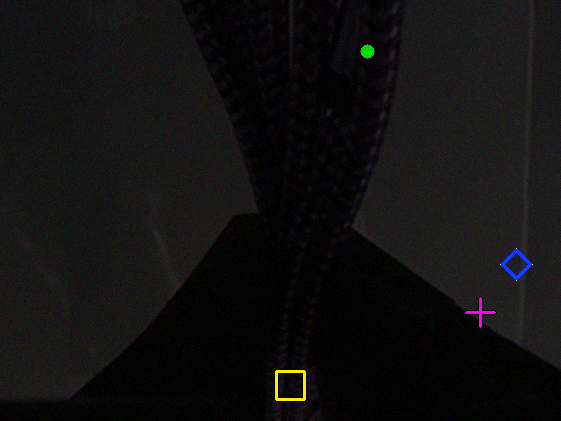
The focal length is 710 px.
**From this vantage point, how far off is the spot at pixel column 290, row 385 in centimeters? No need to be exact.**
about 10 cm

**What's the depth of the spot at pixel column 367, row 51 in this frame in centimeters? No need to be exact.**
about 8 cm

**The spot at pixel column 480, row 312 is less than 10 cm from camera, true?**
no

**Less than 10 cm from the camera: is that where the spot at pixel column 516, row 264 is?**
no

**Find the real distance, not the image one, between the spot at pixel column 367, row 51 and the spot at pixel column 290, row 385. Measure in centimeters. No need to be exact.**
about 4 cm

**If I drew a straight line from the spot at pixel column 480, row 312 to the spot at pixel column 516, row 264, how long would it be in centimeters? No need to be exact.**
about 2 cm

